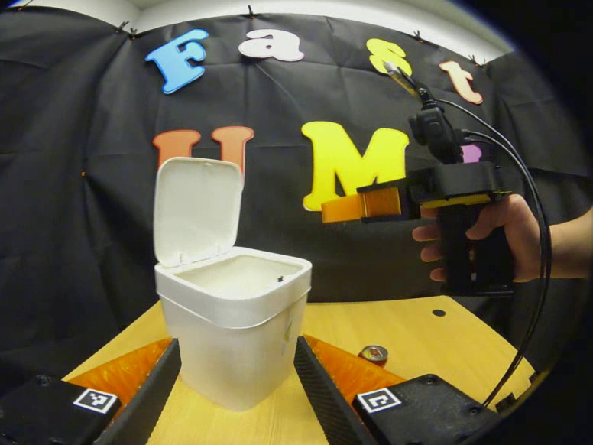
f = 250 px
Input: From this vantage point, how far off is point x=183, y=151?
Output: 0.638 metres, roughly.
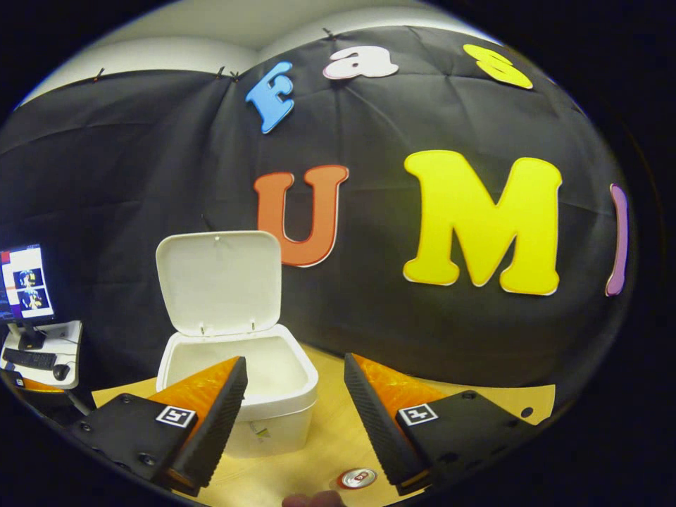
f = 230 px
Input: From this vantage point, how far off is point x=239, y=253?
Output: 0.309 metres, roughly.
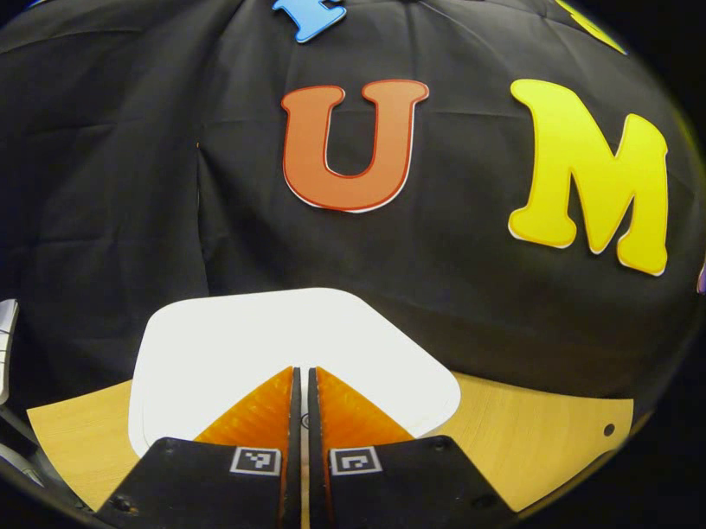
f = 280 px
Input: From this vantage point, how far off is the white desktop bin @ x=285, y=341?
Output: 0.243 metres, roughly.
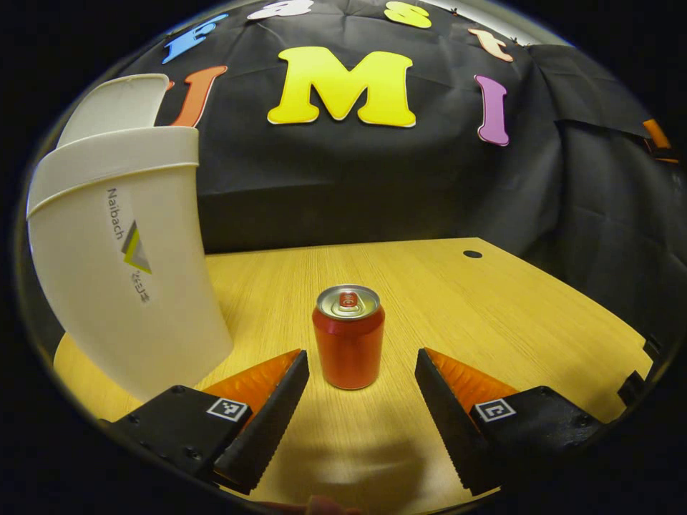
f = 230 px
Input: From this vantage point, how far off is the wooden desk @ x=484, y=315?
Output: 0.284 metres, roughly.
